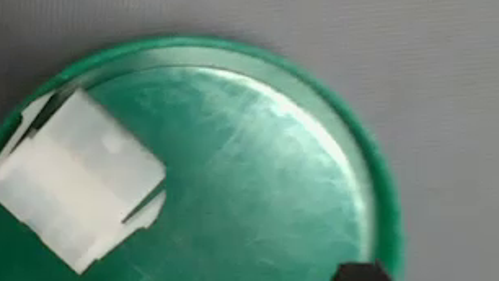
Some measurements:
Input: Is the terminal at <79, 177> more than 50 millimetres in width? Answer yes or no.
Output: No.
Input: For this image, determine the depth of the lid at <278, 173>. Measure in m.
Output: I'd estimate 0.20 metres.
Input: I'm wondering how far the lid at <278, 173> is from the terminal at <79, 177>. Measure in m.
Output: Roughly 0.04 metres.
